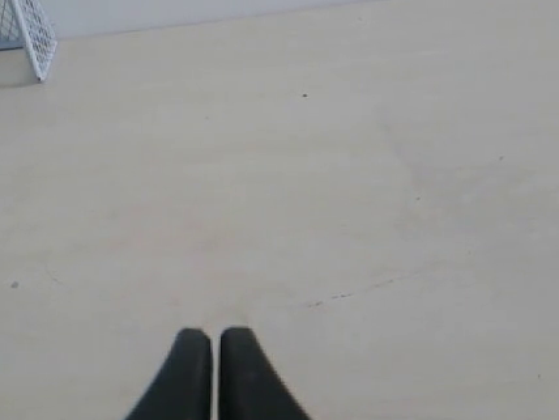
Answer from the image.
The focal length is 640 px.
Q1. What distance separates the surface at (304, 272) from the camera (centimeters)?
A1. ~36.8 centimetres

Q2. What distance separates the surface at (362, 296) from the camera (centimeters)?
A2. ~35.3 centimetres

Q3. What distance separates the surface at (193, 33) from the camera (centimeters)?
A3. ~63.5 centimetres

